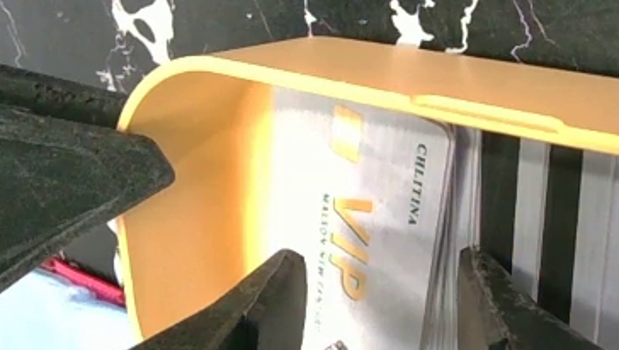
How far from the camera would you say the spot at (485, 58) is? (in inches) Approximately 5.9 in.
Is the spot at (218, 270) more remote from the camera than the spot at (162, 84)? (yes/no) Yes.
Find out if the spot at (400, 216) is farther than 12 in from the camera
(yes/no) No.
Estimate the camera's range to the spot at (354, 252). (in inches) Approximately 6.6 in.
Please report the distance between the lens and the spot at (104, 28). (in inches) Approximately 9.3 in.
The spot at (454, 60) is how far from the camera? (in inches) Approximately 5.6 in.
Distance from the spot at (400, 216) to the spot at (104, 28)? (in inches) Approximately 5.0 in.
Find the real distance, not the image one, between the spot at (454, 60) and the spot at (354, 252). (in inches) Approximately 2.0 in.
